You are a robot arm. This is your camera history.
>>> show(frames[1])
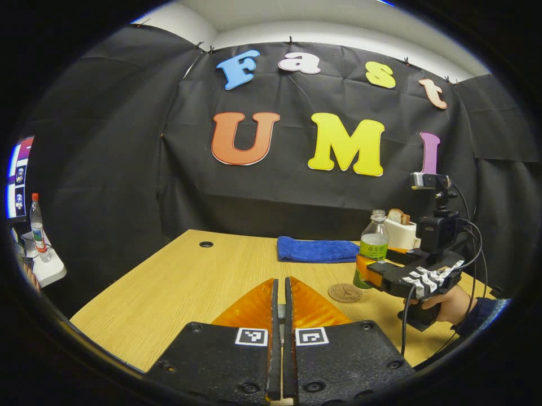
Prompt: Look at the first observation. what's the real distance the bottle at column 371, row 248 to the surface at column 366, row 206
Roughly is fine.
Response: approximately 46 centimeters

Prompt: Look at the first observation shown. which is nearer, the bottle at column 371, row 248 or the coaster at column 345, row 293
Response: the bottle

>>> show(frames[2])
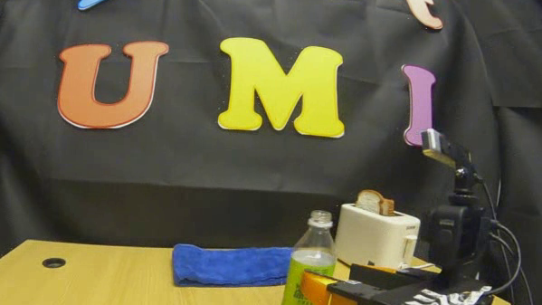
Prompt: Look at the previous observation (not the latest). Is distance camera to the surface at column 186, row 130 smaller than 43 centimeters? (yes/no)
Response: no

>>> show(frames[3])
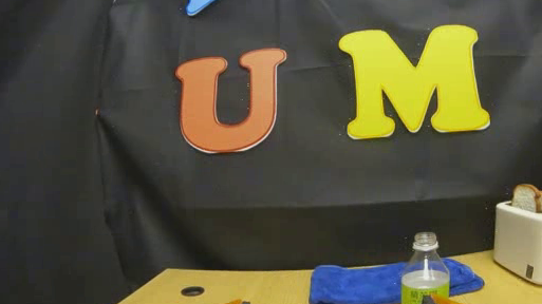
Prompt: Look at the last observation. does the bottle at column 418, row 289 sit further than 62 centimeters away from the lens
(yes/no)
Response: no

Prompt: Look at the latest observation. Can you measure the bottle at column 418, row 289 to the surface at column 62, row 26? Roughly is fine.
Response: approximately 111 centimeters

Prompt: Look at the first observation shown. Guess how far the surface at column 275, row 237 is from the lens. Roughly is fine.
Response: approximately 75 centimeters

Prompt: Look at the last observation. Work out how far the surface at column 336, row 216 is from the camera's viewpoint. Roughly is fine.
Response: approximately 73 centimeters

